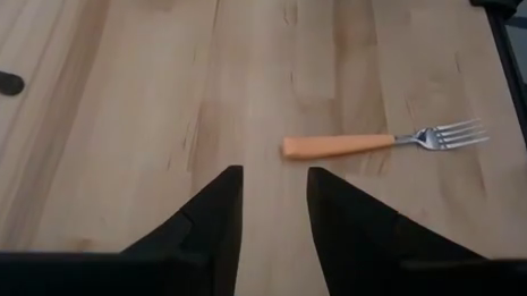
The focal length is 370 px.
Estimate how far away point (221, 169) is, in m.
0.33
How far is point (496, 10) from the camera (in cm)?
46.2
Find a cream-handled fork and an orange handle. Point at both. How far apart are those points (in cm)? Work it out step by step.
Cream-handled fork: at (451, 136), depth: about 36.8 cm
Orange handle: at (303, 148), depth: about 33.8 cm
Offset across the image: about 15.5 cm
Depth offset = 36.8 - 33.8 = 3.0 cm
Straight-line distance = sqrt(offset across the image^2 + depth offset^2) = sqrt(15.5^2 + 3.0^2) = 15.8 cm
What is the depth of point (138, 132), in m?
0.33
